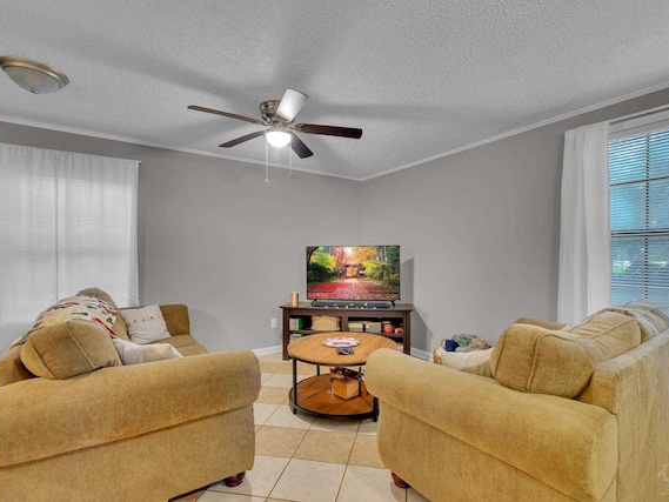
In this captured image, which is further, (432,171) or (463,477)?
(432,171)

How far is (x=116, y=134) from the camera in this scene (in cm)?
326

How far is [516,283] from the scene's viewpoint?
2.91 m

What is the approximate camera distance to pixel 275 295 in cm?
415

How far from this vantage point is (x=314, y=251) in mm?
3958

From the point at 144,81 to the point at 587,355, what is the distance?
2.88 meters

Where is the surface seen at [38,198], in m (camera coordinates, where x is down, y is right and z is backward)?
(-0.47, -2.64, -2.99)

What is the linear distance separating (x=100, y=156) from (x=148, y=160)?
1.34ft

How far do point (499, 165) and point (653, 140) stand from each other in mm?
1103

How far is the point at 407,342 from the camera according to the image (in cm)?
356

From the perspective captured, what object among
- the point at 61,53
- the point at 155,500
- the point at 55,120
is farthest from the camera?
the point at 55,120

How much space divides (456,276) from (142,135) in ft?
11.6

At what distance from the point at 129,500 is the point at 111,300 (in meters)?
1.98

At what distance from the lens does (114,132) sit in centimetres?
320

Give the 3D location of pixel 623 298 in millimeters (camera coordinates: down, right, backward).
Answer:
(352, 2178, -2311)

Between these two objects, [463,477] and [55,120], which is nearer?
[463,477]

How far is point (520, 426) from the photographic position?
1.03 metres

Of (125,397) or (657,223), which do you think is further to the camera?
(657,223)

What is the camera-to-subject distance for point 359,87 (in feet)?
7.30

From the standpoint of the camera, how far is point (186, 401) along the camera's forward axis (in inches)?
59.2

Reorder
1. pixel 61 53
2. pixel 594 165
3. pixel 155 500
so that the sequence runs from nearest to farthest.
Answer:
pixel 155 500
pixel 61 53
pixel 594 165

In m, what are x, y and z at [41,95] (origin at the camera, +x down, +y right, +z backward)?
(-1.17, -2.19, -2.51)

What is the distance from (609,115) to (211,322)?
420 cm
